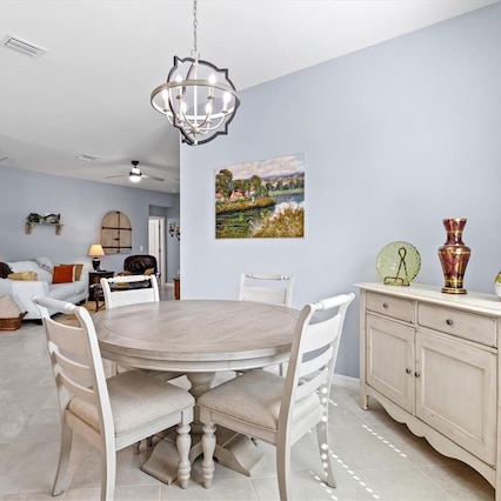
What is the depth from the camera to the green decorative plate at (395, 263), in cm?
226.4
